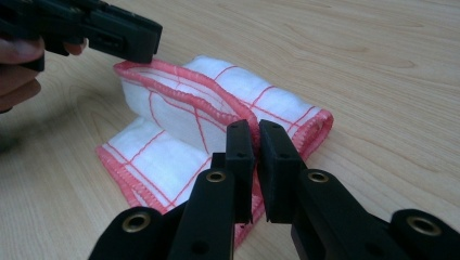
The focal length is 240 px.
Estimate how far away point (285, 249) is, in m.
0.13
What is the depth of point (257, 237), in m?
0.14
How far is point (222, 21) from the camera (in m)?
0.31
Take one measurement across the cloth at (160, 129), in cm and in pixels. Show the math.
Actual size ≈ 15.0 cm
Edge pixels: (98, 154), (275, 86)
Size in pixels = √((275 - 98)² + (154 - 86)²) = 190 px
